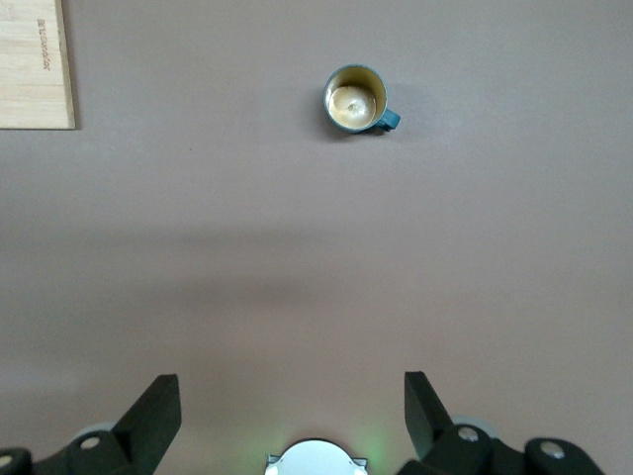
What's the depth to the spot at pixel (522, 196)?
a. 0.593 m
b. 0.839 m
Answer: a
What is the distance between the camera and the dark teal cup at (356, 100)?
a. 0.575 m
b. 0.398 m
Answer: a
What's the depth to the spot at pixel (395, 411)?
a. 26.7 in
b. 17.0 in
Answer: a
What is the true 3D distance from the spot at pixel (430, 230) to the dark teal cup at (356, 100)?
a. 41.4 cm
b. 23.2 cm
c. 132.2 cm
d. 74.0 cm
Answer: b
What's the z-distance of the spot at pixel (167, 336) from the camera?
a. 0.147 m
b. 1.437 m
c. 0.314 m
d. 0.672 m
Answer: d
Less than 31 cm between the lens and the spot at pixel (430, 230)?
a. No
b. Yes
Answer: a
